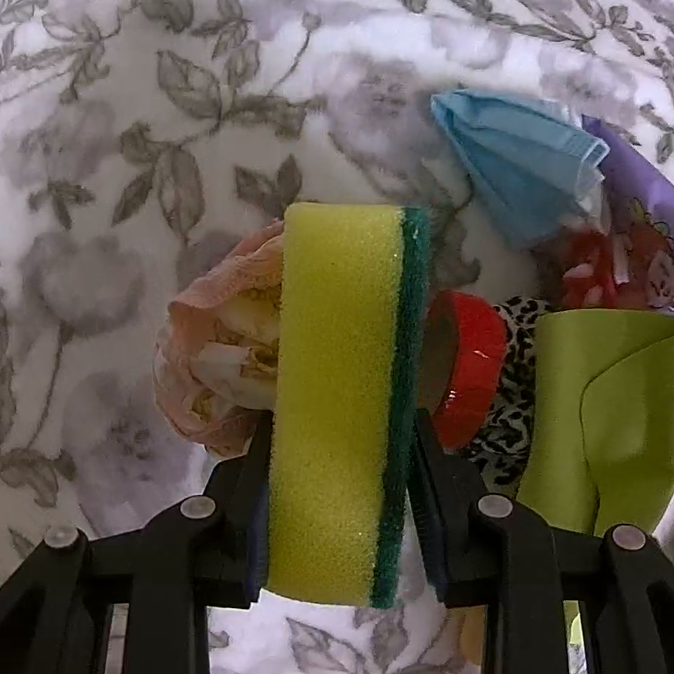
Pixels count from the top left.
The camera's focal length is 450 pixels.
1. What gripper opening do I need for the sponge?
1. 1.4 cm
2. 2.7 cm
2
2. If you measured straight from the floral cloth located at (216, 20) to the sponge located at (355, 263) with a ruler, what would you get?
1. 40.2 cm
2. 19.3 cm
3. 83.7 cm
4. 9.3 cm
2
